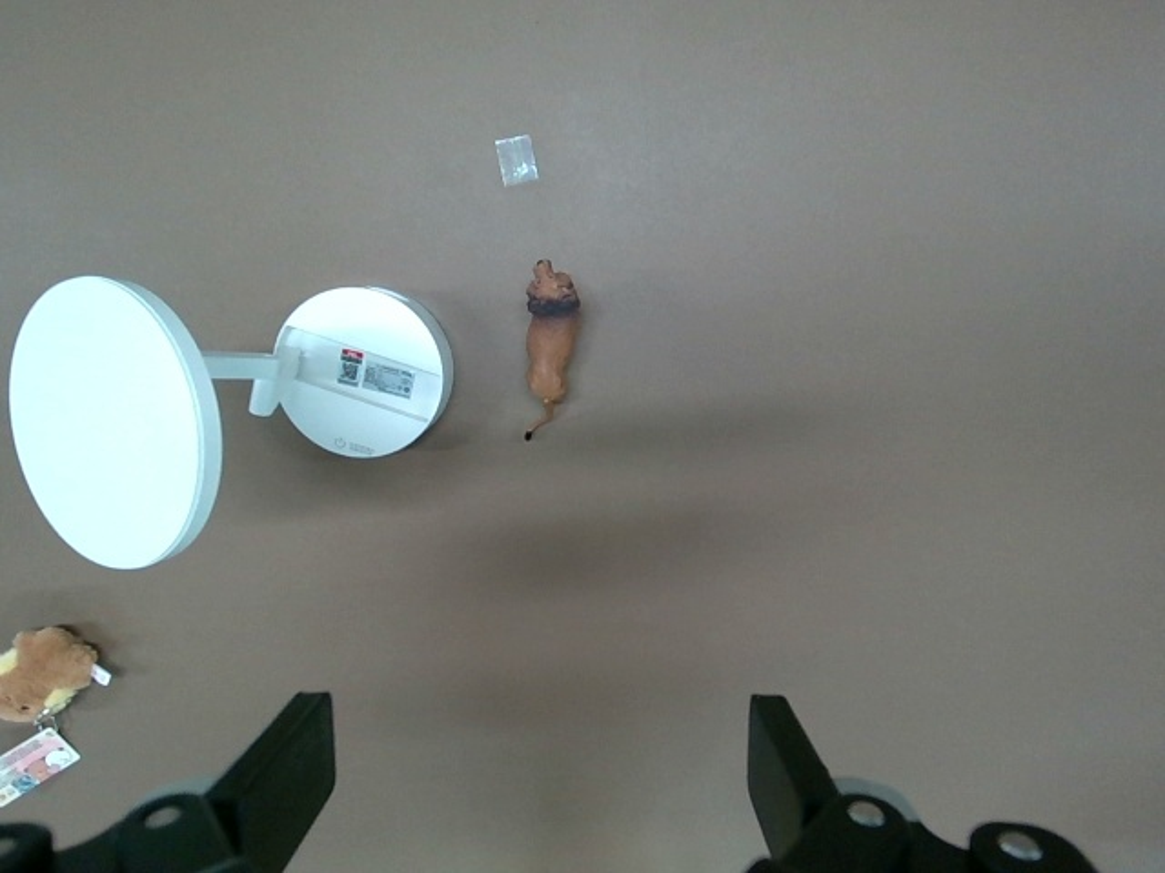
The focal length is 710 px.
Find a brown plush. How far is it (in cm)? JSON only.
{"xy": [46, 664], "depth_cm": 53.8}
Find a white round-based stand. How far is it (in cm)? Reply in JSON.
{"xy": [111, 390], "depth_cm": 27.2}
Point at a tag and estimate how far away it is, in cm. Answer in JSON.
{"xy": [42, 755], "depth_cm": 58.3}
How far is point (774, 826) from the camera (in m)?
0.128
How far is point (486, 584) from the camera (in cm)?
55.2
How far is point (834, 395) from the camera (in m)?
0.517
